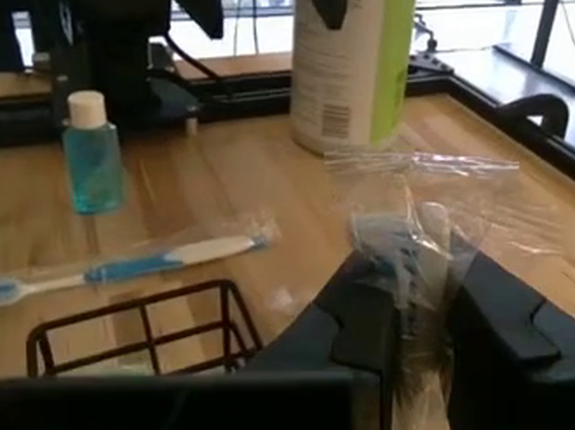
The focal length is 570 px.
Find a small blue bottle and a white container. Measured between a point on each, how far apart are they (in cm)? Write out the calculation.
Small blue bottle: at (91, 138), depth ≈ 39.7 cm
White container: at (354, 58), depth ≈ 48.0 cm
Gap across the image ≈ 19.7 cm
Depth gap = 48.0 - 39.7 = 8.3 cm
Straight-line distance = √(gap across the image² + depth gap²) = √(19.7² + 8.3²) = 21.4 cm
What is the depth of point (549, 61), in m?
3.445
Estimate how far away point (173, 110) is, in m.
0.532
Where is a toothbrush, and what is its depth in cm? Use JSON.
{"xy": [6, 291], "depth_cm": 34.1}
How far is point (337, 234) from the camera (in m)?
0.429
